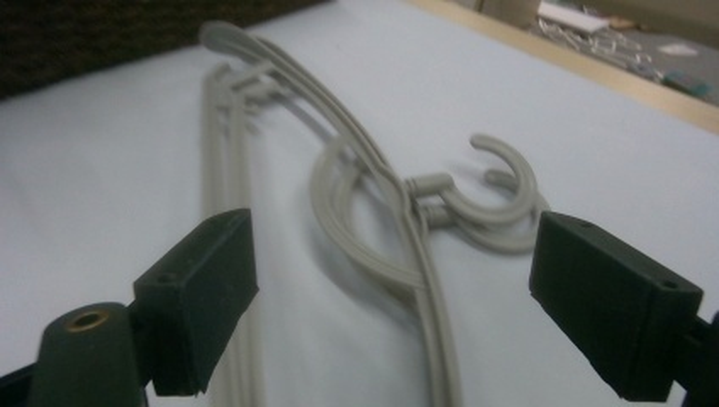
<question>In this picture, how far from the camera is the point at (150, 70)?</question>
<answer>12.7 inches or so.</answer>
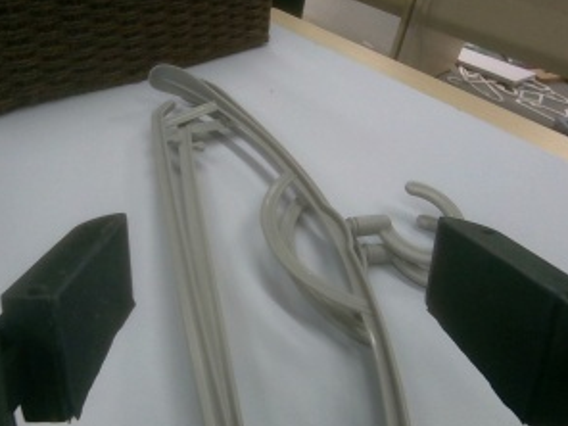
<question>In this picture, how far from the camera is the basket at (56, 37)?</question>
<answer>13.1 inches or so.</answer>
